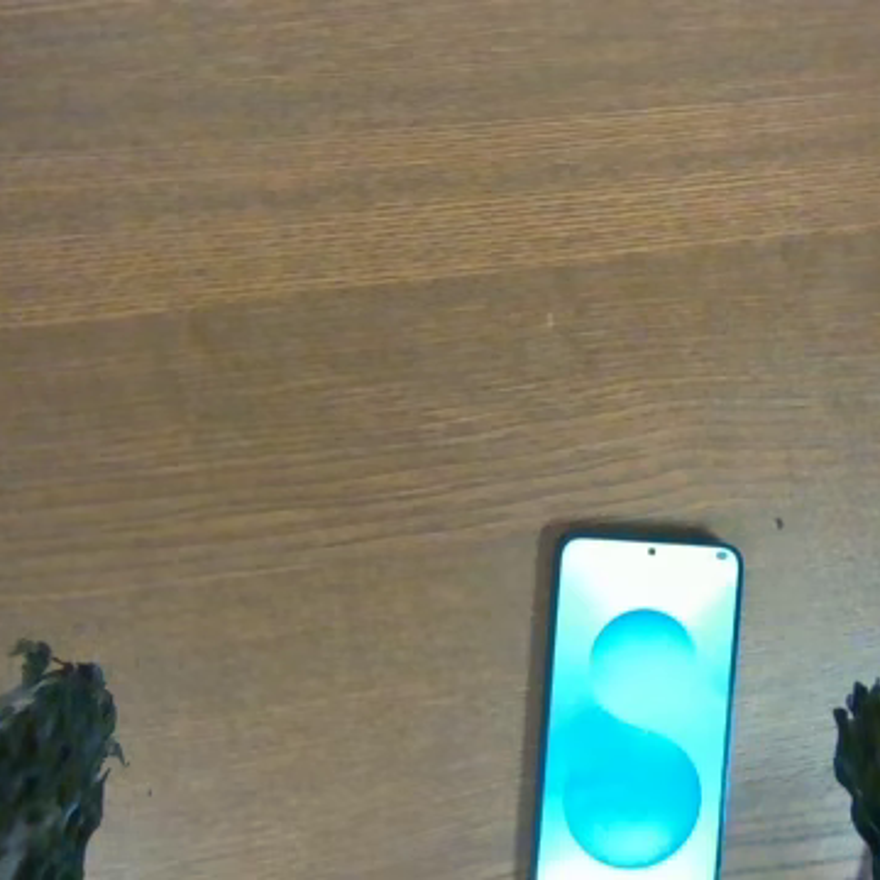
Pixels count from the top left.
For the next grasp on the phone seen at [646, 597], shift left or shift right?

Right.

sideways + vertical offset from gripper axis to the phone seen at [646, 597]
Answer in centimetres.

Shift 6.2 centimetres to the right and 12.4 centimetres down.

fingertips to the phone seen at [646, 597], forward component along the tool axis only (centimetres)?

It's 18.7 centimetres.

